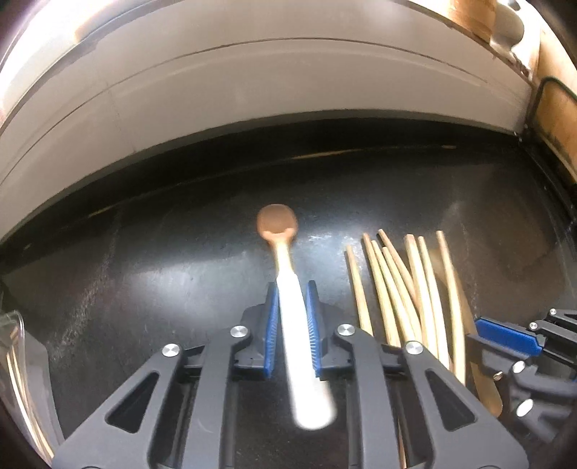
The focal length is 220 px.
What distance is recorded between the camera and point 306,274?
137 millimetres

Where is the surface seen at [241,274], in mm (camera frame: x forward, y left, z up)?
(138, 30, -25)

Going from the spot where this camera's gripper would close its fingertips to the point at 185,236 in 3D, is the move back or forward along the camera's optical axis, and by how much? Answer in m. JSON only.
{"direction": "forward", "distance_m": 0.025}

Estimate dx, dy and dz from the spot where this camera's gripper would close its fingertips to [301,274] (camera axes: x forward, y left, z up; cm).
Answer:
(0.6, -0.8, 0.9)

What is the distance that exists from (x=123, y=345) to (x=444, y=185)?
311 mm

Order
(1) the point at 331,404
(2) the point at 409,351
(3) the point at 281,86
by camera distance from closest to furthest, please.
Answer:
(2) the point at 409,351, (1) the point at 331,404, (3) the point at 281,86

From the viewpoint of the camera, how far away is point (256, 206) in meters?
0.170

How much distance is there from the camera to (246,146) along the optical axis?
0.615 ft

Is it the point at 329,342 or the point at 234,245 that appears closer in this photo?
the point at 329,342

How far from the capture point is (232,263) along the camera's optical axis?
0.143 metres

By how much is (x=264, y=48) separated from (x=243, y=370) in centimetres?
20.1

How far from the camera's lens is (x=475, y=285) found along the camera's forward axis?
0.122 meters

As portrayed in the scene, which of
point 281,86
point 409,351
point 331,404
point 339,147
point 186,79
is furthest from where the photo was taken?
point 339,147

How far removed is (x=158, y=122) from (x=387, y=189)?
21.1cm

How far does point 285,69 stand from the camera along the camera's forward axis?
147 mm

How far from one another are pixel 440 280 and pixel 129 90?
0.281 meters

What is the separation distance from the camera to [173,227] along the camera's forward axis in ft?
0.528

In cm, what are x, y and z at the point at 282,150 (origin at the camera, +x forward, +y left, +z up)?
(19.8, 0.6, 7.8)

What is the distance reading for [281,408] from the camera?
9.1 cm

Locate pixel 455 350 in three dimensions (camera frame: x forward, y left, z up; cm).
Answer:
(8.9, -9.8, -6.8)

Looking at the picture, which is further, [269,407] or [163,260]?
[163,260]

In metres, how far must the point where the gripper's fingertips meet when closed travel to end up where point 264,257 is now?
0.029

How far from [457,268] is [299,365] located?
0.134 m

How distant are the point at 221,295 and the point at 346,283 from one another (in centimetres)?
7.7

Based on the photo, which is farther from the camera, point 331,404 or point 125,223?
point 125,223

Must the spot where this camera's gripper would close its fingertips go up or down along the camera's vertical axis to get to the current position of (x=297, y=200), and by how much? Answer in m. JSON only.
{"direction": "up", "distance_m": 0.061}

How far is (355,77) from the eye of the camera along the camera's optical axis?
0.527 feet
